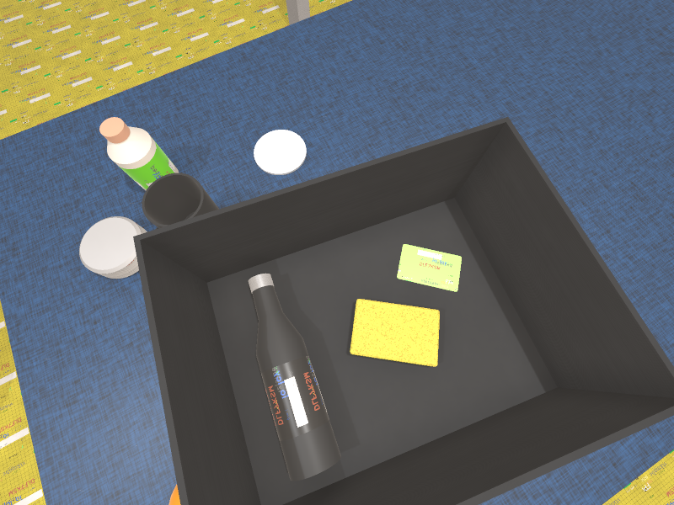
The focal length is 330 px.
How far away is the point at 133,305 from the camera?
46.2 cm

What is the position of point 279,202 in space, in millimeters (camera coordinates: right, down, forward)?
(-59, -51, 339)

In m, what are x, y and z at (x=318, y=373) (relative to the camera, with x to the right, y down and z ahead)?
(-0.023, 0.156, 0.429)

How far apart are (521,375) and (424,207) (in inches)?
10.29

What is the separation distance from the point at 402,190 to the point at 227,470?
361 millimetres

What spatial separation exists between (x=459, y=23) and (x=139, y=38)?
162.4 cm

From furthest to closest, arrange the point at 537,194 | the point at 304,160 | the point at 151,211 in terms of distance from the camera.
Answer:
the point at 304,160
the point at 151,211
the point at 537,194

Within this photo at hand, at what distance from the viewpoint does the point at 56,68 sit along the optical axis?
1527 mm

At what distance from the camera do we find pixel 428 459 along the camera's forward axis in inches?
13.68

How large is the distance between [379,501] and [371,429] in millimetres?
112

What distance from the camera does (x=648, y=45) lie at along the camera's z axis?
61.6 centimetres

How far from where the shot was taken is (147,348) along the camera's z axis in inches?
17.46

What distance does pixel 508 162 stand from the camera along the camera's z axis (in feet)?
1.22

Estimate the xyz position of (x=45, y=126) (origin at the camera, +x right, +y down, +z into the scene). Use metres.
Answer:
(-0.494, -0.214, 0.563)

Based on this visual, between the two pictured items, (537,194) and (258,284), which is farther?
(258,284)

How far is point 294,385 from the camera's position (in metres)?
0.37

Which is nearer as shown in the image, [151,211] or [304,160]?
[151,211]

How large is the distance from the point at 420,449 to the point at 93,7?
2.33 m

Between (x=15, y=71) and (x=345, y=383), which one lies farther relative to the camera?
(x=15, y=71)

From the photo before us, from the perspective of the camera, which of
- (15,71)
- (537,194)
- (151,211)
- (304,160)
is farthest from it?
(15,71)

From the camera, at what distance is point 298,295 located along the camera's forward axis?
46.3 centimetres

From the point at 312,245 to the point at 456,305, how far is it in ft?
0.71

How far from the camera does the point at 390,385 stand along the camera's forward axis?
424 millimetres
